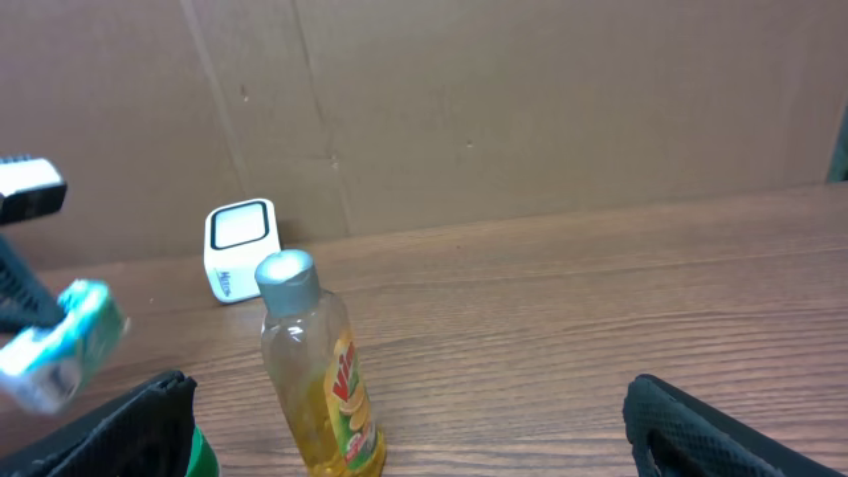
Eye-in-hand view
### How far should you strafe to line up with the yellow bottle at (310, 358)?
5.9cm left, approximately.

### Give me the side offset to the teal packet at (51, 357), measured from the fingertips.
23.7cm left.

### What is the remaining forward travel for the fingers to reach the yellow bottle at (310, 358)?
11.0cm forward.

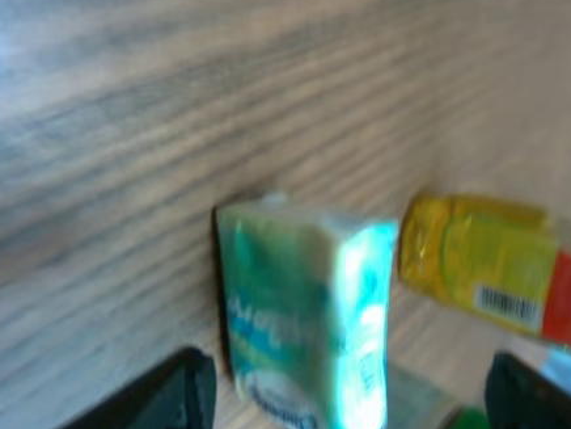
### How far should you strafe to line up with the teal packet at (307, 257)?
1.0cm left, approximately.

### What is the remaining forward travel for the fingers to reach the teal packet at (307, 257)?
2.6cm forward.

